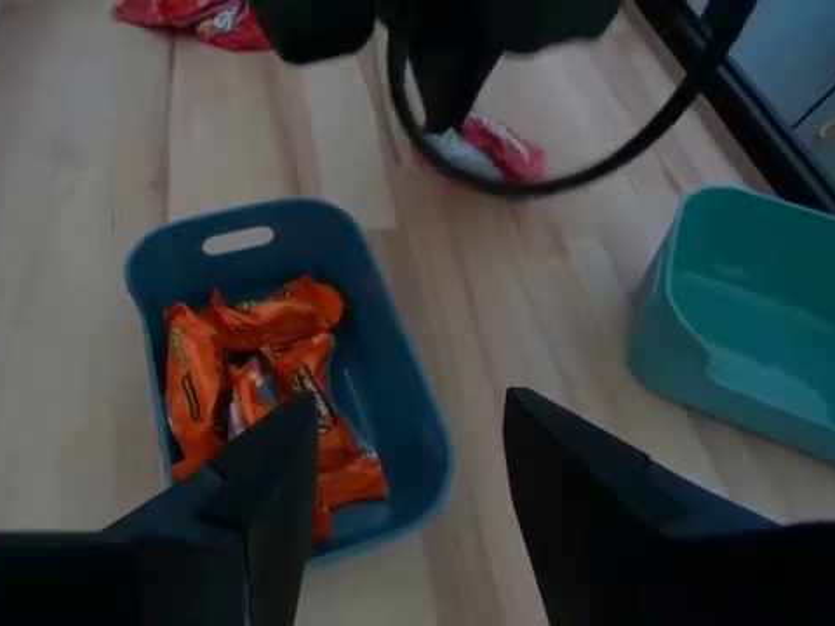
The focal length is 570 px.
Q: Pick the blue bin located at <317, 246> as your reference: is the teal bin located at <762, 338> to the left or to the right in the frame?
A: Right.
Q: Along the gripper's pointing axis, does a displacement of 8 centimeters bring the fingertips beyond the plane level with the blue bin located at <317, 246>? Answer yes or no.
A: No.
